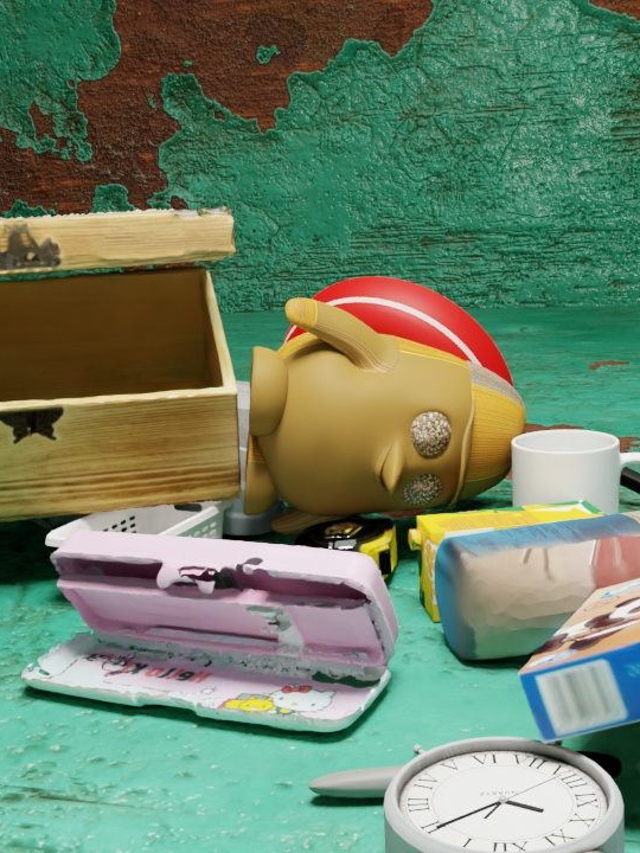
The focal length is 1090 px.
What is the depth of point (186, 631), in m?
0.545
